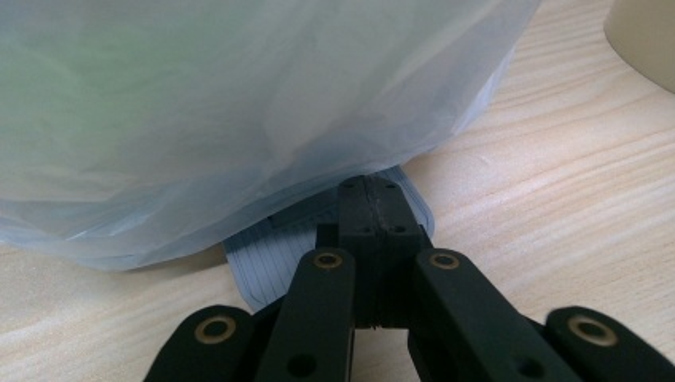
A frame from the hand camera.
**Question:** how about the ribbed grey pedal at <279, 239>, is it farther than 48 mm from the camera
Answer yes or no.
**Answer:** yes

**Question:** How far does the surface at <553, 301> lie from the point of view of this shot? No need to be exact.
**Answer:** Close to 112 mm.

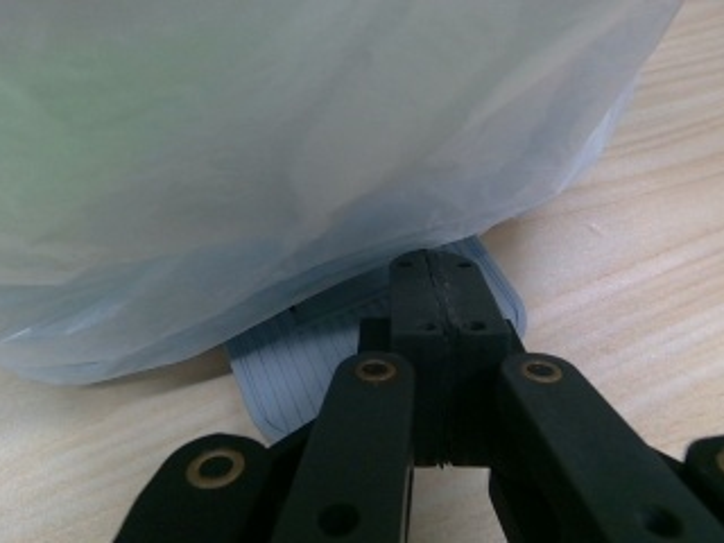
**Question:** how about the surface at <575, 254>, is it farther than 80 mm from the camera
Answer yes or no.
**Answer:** yes

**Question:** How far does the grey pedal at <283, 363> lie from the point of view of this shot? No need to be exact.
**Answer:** Close to 103 mm.

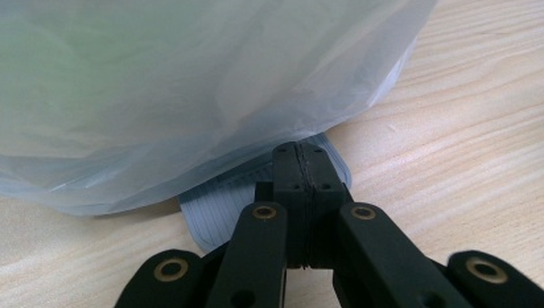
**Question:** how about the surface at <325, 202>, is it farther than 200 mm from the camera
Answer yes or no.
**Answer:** no

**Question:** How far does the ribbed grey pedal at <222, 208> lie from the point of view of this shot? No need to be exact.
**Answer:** Close to 102 mm.

